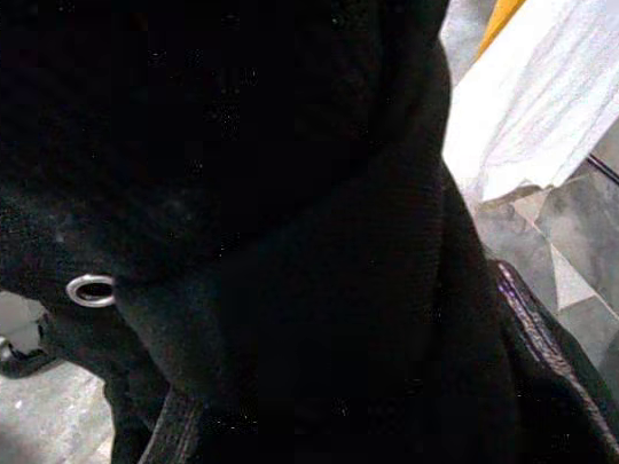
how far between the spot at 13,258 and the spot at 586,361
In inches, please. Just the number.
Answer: 3.8
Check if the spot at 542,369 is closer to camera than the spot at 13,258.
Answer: Yes.
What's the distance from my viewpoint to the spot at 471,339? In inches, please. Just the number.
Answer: 2.4
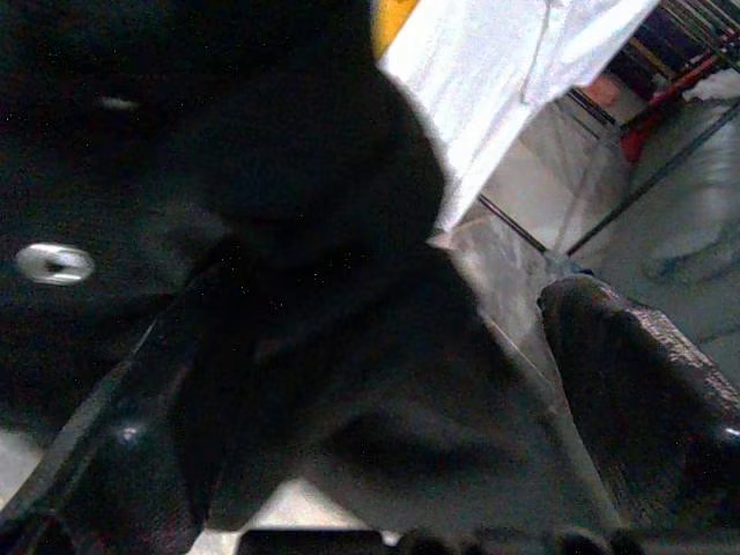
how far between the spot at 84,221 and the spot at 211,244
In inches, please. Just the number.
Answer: 0.8
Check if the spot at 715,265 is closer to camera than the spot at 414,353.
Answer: No.
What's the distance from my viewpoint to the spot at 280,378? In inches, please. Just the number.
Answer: 3.8
